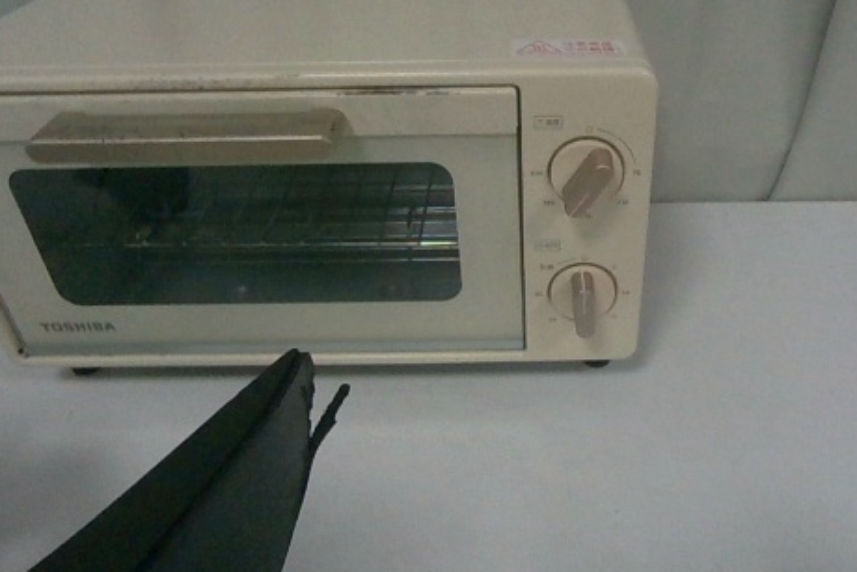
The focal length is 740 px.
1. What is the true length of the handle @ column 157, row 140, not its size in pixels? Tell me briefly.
Probably 137 millimeters.
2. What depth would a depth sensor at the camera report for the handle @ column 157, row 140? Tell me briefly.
About 320 millimeters from the camera.
